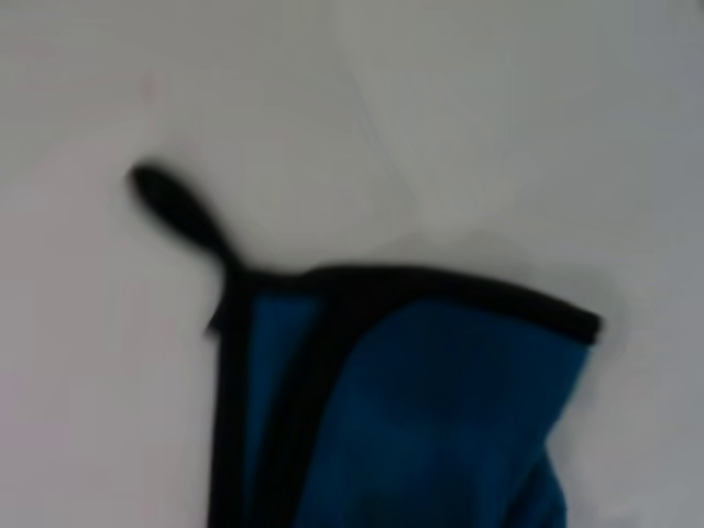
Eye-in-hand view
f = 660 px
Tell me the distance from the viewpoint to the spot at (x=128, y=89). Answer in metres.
0.204 m.
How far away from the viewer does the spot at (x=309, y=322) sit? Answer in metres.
0.215 m.
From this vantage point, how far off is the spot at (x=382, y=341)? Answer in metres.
0.219 m.
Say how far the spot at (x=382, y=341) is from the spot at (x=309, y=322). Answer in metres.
0.025 m.
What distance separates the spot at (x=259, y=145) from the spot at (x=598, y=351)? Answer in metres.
0.137 m.
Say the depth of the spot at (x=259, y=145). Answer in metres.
0.212 m.
